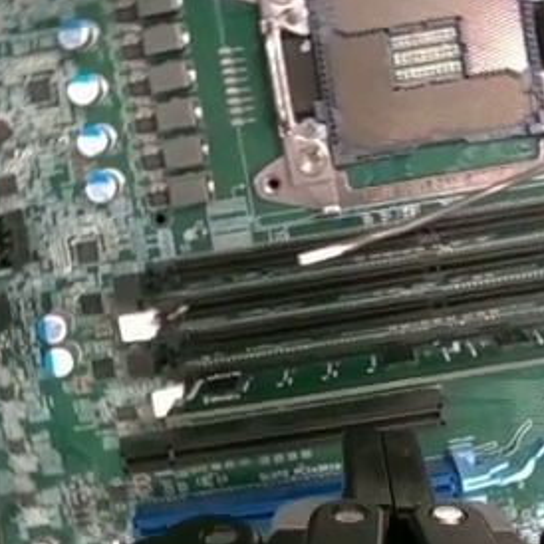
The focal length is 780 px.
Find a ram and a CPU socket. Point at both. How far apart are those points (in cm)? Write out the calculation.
Ram: pixel (457, 302), depth ≈ 21.2 cm
CPU socket: pixel (415, 66), depth ≈ 21.2 cm
Offset in the image plane ≈ 6.5 cm
Depth offset = 21.2 − 21.2 = 0.0 cm
Straight-line distance = √(offset in the image plane² + depth offset²) = √(6.5² + 0.0²) = 6.5 cm
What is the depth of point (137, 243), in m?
0.22
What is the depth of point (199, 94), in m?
0.21
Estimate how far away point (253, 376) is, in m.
0.22
